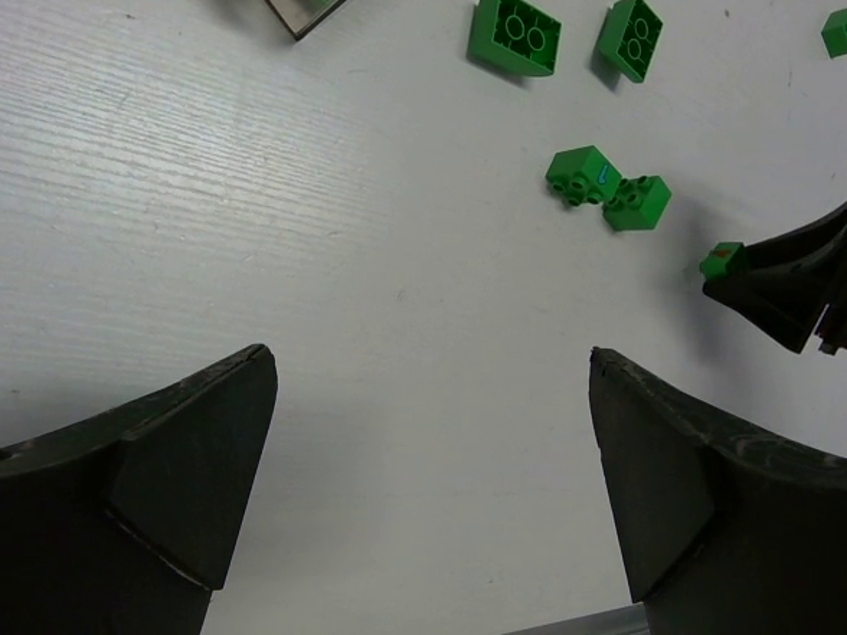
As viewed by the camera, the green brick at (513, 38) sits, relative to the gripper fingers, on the right.
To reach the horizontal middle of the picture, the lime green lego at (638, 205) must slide left.
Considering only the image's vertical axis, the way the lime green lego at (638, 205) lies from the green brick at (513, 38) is down.
